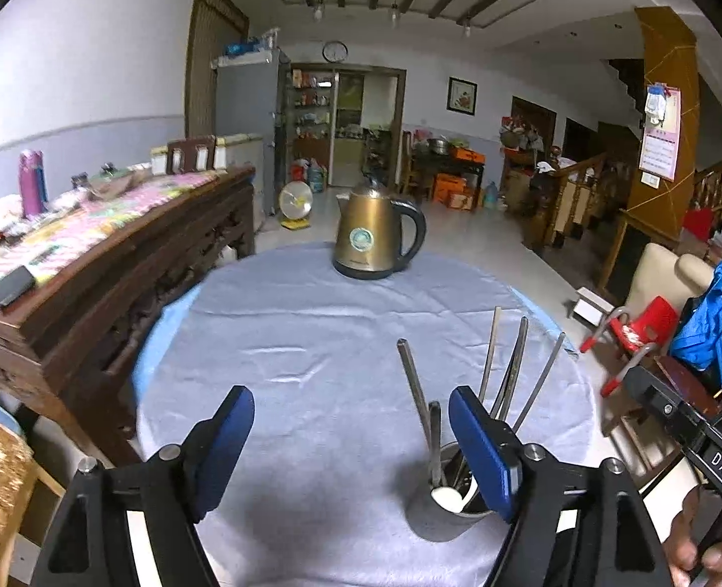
Work out how far the long wooden sideboard at 98,276 is from the camera's viewpoint. A rough figure will do.
=> The long wooden sideboard at 98,276 sits about 32 centimetres away.
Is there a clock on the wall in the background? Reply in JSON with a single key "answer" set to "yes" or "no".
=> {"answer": "yes"}
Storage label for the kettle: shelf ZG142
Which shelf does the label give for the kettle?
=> Shelf ZG142
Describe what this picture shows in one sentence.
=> A robot gripper is in front of a round table covered with a grey-blue cloth, which holds a gold kettle and a container of utensils, in a room with a long wooden sideboard on the left.
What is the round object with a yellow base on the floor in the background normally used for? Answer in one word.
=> Cooling
